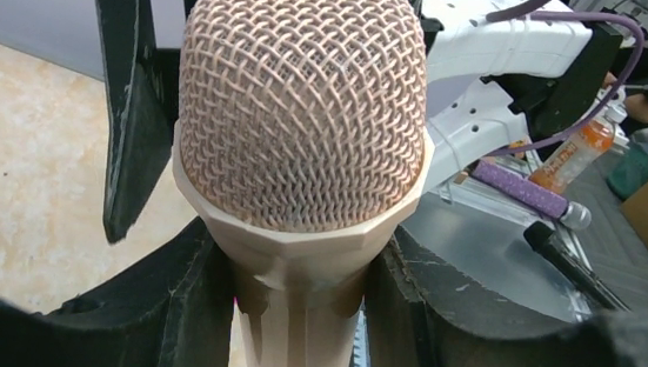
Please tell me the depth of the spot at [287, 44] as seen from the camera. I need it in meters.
0.071 m
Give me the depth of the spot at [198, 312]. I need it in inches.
3.4 in
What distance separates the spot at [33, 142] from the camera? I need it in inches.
23.7 in
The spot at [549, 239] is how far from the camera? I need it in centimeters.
87.9 cm
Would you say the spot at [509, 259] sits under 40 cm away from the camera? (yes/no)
no
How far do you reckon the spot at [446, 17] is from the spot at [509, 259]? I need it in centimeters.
58.8 cm
